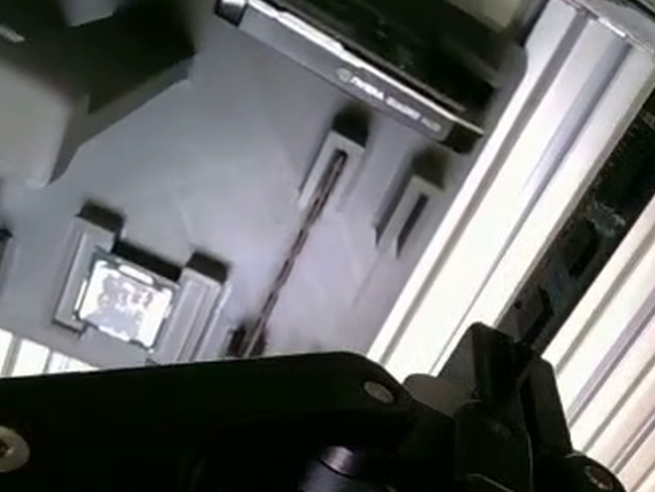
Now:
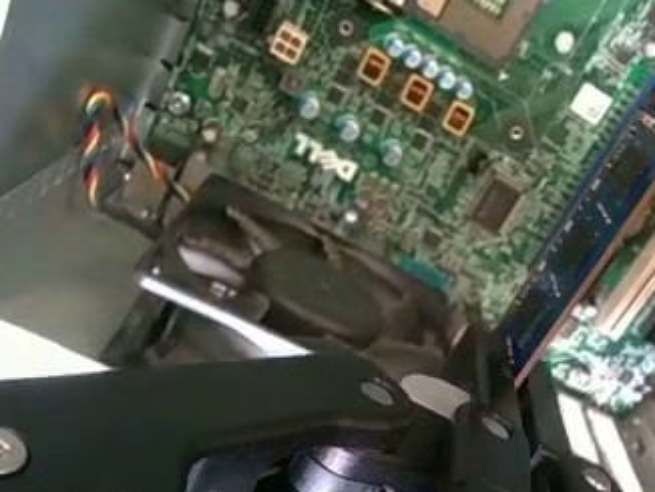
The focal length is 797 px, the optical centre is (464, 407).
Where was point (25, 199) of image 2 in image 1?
out of view
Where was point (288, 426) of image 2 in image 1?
on the gripper
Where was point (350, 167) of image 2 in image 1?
out of view
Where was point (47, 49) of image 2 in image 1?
out of view
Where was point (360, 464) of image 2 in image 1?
moved
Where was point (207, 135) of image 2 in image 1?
out of view
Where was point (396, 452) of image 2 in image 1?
on the gripper
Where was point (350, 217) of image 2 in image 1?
out of view
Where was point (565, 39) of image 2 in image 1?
out of view
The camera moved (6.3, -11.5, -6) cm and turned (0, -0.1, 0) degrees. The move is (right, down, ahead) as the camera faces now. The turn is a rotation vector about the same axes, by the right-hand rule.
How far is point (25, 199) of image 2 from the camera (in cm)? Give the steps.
Same point in image 1: out of view, so can't triangulate
Depth ≈ 21.9 cm
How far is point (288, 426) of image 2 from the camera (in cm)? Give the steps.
Same point in image 1: it moves with the camera, so can't triangulate
Depth ≈ 9.7 cm
